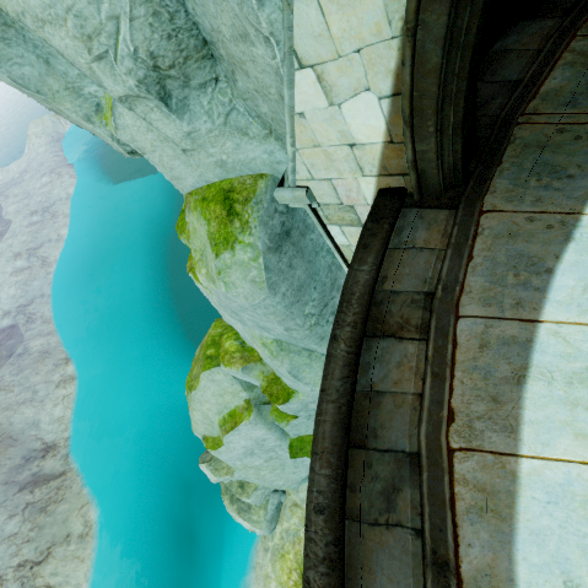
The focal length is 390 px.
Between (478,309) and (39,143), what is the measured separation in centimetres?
7203

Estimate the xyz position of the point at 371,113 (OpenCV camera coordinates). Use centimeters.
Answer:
(60, -143, 325)

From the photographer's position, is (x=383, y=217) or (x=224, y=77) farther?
(x=224, y=77)

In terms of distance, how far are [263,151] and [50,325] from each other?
36.8m

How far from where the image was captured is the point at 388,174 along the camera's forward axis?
3.80 meters

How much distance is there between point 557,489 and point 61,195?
5536 cm

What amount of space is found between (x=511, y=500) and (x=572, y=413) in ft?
2.13

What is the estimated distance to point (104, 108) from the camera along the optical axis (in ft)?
16.7

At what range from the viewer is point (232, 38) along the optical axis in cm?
329

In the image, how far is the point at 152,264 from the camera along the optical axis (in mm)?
37323

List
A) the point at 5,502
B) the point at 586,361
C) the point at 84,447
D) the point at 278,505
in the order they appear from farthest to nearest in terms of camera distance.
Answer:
the point at 84,447, the point at 5,502, the point at 278,505, the point at 586,361

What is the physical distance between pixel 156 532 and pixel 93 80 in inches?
1007

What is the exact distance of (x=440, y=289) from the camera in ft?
10.7

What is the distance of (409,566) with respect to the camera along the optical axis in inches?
95.4

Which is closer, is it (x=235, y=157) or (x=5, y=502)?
(x=235, y=157)

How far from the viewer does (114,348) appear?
100ft

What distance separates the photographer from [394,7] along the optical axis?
98.5 inches

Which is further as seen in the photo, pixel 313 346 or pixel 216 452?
pixel 216 452

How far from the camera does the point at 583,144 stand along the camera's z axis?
11.0 ft

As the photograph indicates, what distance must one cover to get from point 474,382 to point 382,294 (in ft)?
3.40

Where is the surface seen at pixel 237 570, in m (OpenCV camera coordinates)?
(-2.65, 12.83, 17.51)

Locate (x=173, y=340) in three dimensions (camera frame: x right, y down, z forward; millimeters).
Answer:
(-9734, 3804, 30825)

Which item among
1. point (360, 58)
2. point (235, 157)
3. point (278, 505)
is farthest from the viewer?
point (278, 505)
